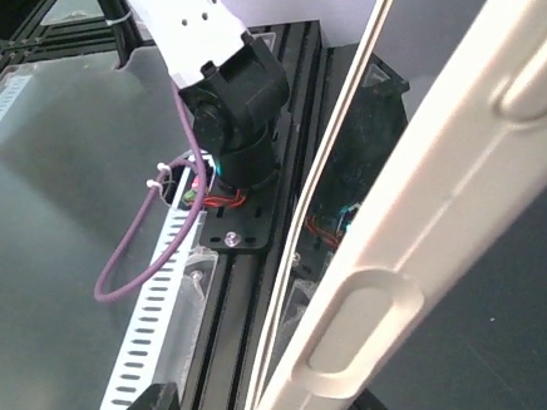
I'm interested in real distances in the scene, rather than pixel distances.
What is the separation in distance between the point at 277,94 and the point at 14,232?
356mm

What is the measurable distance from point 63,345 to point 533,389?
39.2 cm

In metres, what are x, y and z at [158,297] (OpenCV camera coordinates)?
(-0.109, 0.088, 0.457)

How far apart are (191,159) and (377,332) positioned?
0.54 metres

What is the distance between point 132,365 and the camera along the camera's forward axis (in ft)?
1.36

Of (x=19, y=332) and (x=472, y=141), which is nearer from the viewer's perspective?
(x=472, y=141)

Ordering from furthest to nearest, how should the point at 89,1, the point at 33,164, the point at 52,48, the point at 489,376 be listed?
the point at 89,1
the point at 52,48
the point at 33,164
the point at 489,376

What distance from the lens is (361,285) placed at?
2.17 inches

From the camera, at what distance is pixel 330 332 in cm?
6.2

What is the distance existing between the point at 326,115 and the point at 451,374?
1.099ft

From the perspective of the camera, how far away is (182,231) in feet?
1.34

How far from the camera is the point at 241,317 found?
428 millimetres

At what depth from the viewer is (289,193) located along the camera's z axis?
1.673ft

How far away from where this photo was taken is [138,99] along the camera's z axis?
27.04 inches

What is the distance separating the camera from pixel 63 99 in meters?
0.73

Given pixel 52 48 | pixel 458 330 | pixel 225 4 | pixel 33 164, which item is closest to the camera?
pixel 458 330

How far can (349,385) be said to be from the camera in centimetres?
6.7

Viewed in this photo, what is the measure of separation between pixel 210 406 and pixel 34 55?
733 mm

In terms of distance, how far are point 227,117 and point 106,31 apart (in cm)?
54.8

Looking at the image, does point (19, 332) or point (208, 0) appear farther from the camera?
point (19, 332)

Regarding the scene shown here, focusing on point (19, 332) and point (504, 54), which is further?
point (19, 332)

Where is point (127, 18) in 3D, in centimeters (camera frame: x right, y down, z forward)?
(-22.1, -28.1, 74.3)

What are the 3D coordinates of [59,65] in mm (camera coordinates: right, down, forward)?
(-355, -231, 805)
